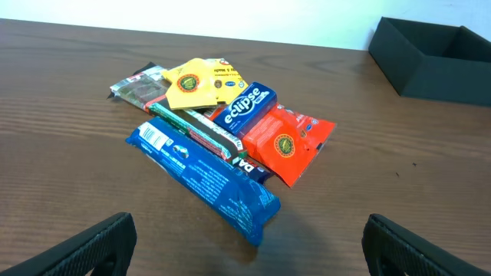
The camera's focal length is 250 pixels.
Am I, at my fingertips, closer than 5.9 in to the red packet at (284, 142)?
Answer:
nope
how much to nudge the hand left or right for the blue packet at (234, 195)
In inches, please. Positive means right.
Answer:
-0.5
